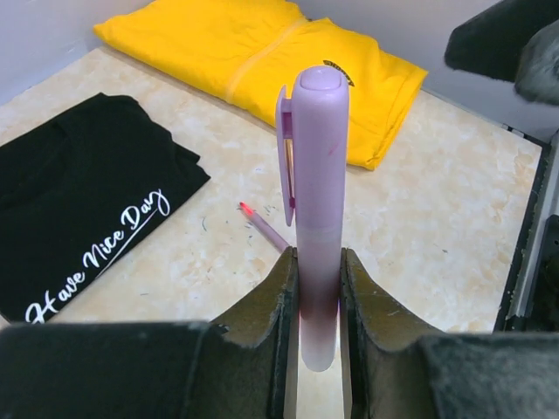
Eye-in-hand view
[request] How far away from the viewer does the pale pink pen near (321, 175) sit, in inches? Tell me briefly.
[reply] It's about 3.8 inches away.
[request] Which one is closer to the lens, pixel (52, 97) or pixel (419, 333), in this image? Tell me briefly.
[reply] Pixel (419, 333) is nearer the lens.
[request] Okay, pixel (498, 90) versus pixel (172, 316): which one's closer to the camera? Tell me briefly.
[reply] Pixel (172, 316) is closer to the camera.
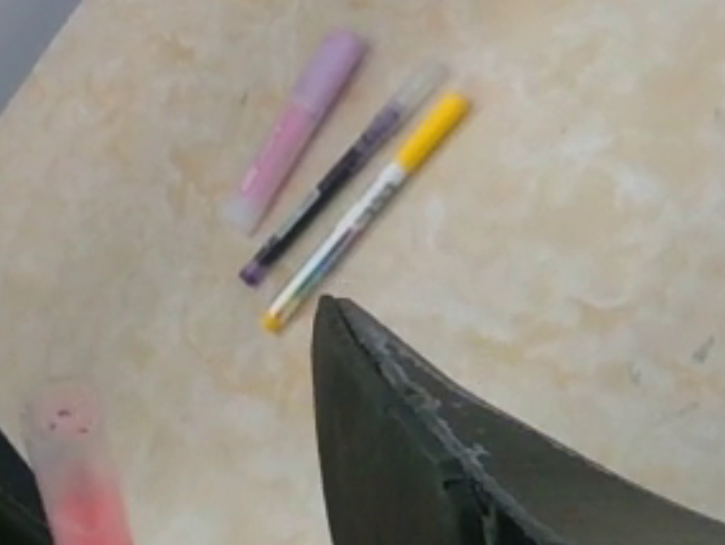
[request] How far away from the viewer does the dark purple-capped pen near (342, 179) sit, in inches? Tell me briefly.
[reply] It's about 21.5 inches away.
[request] Which one is closer to the lens, the pale pink pen near (301, 123) or pixel (72, 36), in this image? Tell me briefly.
[reply] The pale pink pen near (301, 123) is nearer the lens.
[request] Okay, pixel (642, 215) versus pixel (352, 95): which one's closer to the camera? Tell me briefly.
[reply] Pixel (642, 215) is closer to the camera.
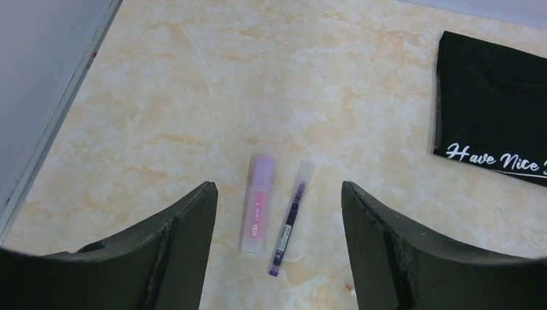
[request] How far away from the viewer does the pale pink pen near (256, 205) sit, in inches? Tell me briefly.
[reply] It's about 14.0 inches away.
[request] Which one is closer to the lens, the dark pen near (287, 221) or pixel (530, 0), in this image? Tell me briefly.
[reply] The dark pen near (287, 221) is nearer the lens.
[request] Okay, pixel (340, 25) versus pixel (79, 230): which one's closer to the camera? Tell me briefly.
[reply] Pixel (79, 230) is closer to the camera.
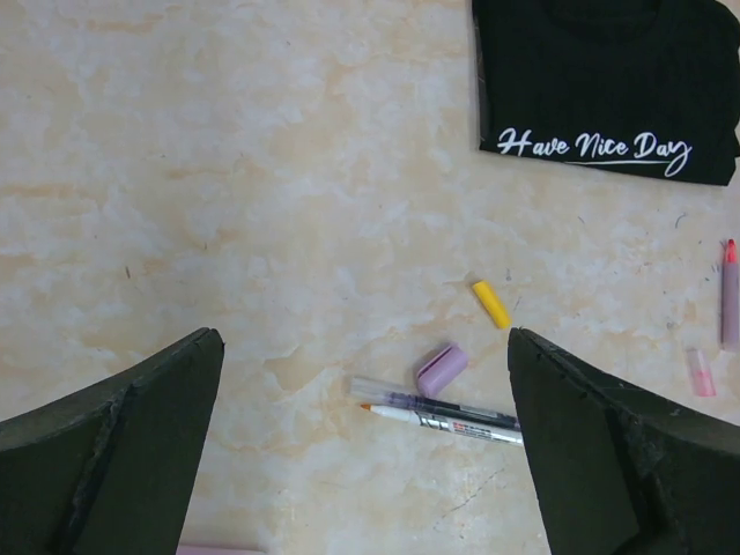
[request] How far away from the viewer does the purple cap near (442, 368) sit, in inches? Tell me briefly.
[reply] It's about 14.2 inches away.
